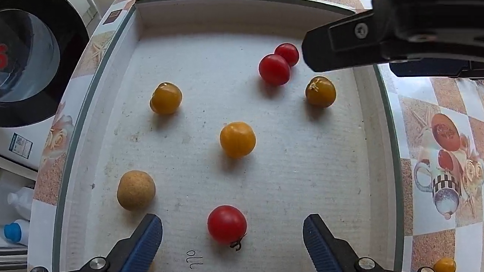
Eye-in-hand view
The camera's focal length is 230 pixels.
<question>Suppose a toss meant for the small yellow tomato at [166, 97] hit the red cherry tomato at [274, 69] instead. Did it go wide to the right or left of the target, as seen by the camera?</question>
<answer>right</answer>
<question>Does a tool sliding straight from the red cherry tomato at [274, 69] to the small yellow tomato at [166, 97] move toward the image's left edge?</question>
<answer>yes</answer>
